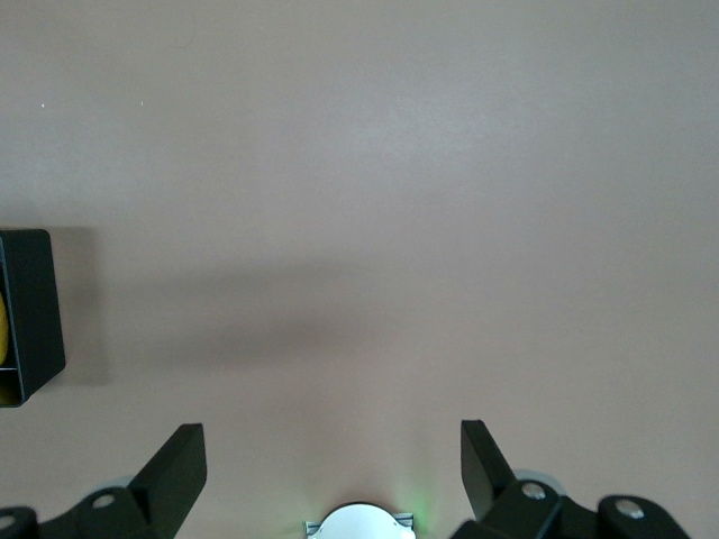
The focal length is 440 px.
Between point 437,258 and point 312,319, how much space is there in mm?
212

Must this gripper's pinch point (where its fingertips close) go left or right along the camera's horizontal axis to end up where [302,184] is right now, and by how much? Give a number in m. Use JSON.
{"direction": "left", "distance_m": 0.076}

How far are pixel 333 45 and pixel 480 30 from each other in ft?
0.673

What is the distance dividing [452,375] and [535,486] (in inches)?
23.93

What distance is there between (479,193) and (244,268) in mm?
368

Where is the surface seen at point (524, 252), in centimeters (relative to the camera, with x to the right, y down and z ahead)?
(24.5, -2.9, 65.7)

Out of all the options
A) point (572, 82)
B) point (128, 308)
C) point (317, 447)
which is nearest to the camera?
point (572, 82)

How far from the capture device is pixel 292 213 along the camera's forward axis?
0.643 metres

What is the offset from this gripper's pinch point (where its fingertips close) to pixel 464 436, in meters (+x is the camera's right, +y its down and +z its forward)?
(0.046, -0.003, -0.015)

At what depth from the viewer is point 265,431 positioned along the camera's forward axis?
27.87 inches

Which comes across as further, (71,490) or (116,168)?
(71,490)

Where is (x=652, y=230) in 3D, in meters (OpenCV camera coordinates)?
(0.439, -0.061, 0.652)

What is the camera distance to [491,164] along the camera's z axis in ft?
2.075

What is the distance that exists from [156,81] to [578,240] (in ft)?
2.151

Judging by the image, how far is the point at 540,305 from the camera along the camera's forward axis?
673mm

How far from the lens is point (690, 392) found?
701mm

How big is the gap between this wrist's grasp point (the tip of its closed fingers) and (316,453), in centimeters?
60.6

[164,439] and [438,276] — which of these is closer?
[438,276]

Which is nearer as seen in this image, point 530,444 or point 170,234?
point 170,234

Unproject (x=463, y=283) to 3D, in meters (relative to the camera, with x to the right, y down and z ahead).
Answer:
(0.154, 0.019, 0.665)

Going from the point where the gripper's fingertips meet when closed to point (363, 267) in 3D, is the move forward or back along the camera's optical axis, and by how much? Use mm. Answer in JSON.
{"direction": "forward", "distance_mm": 495}

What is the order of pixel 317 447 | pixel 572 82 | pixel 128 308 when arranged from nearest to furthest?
pixel 572 82 < pixel 128 308 < pixel 317 447

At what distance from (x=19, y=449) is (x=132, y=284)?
13.72 inches

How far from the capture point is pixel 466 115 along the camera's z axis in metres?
0.619

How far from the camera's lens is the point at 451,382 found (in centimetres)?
69.5

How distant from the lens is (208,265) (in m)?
0.656

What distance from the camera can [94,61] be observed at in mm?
600
